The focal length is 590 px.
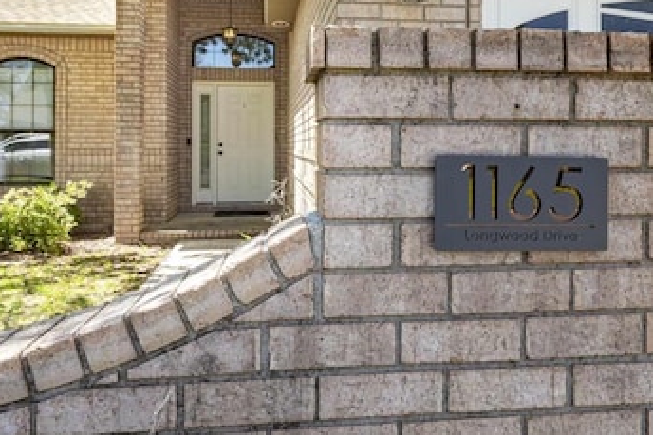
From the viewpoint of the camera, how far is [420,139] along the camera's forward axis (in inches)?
52.1

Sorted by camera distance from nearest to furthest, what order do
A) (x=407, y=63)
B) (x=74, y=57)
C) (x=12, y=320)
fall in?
(x=407, y=63) → (x=12, y=320) → (x=74, y=57)

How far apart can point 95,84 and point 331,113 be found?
8.97 m

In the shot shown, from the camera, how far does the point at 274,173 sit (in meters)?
10.1

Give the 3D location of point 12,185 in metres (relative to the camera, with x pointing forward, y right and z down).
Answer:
(9.44, -4.83, -0.54)

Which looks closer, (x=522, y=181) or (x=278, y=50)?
(x=522, y=181)

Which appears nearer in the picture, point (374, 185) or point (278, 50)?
point (374, 185)

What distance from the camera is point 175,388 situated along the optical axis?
1345 millimetres

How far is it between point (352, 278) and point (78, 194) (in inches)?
305

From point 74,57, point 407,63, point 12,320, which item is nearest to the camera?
point 407,63

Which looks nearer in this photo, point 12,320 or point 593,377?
point 593,377

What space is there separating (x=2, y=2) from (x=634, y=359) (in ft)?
36.8

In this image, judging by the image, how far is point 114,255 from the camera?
7.41m

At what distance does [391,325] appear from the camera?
53.8 inches

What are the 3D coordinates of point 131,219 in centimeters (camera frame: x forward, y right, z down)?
(794, -252, -1)

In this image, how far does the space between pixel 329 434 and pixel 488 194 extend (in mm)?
641

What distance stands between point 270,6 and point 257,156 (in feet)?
10.0

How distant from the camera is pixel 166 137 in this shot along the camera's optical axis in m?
8.32

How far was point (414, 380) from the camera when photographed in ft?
4.55

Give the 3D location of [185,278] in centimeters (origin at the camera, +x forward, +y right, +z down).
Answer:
(150, -34, 14)

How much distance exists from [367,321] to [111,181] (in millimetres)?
8790

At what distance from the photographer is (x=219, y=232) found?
25.7 feet

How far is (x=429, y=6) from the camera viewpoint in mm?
3109
